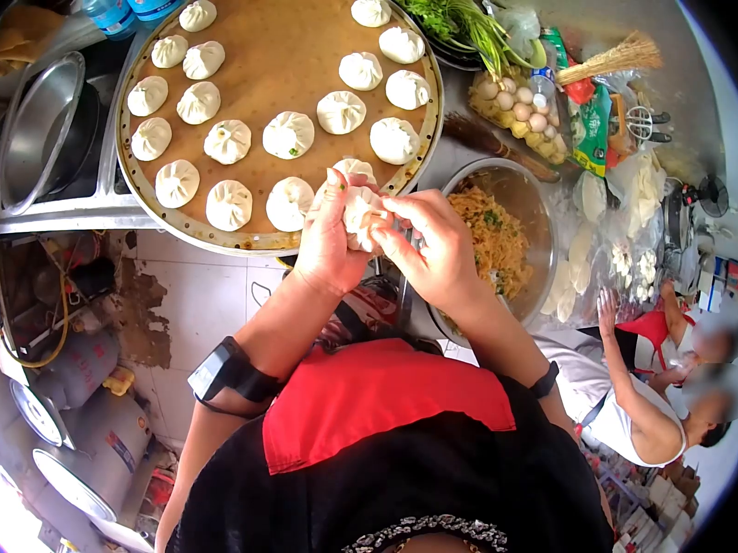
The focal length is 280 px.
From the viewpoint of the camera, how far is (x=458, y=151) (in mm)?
539

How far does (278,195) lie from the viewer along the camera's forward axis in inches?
13.55

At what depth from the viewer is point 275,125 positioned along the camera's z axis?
0.317m

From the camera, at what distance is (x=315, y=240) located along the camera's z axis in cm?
26.0

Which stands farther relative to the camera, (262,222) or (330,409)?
(262,222)

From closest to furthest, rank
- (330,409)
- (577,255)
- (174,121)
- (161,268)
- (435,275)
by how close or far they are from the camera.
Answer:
(330,409), (435,275), (174,121), (577,255), (161,268)

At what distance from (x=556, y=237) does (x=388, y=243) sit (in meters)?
0.492

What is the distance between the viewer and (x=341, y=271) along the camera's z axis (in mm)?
273

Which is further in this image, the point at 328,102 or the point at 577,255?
the point at 577,255

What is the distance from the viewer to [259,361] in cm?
26.4

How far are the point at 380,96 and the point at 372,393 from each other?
0.405m

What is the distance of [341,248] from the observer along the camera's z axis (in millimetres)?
258

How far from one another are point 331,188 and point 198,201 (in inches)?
9.01

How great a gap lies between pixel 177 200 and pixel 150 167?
8.8 centimetres

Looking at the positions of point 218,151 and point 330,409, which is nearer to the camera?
point 330,409

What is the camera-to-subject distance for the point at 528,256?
60.7cm

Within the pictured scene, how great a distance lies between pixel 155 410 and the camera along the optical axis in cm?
132.4

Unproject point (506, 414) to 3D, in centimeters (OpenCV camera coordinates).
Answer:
(11.7, 11.4, 19.6)

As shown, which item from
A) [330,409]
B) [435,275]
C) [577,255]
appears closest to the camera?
[330,409]

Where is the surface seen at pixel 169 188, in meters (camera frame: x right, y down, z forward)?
(-0.258, -0.117, 0.290)

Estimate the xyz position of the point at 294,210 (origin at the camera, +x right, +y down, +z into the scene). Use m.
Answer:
(-0.094, -0.084, 0.344)

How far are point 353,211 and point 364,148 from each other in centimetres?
18.7

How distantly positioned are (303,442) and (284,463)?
0.021m
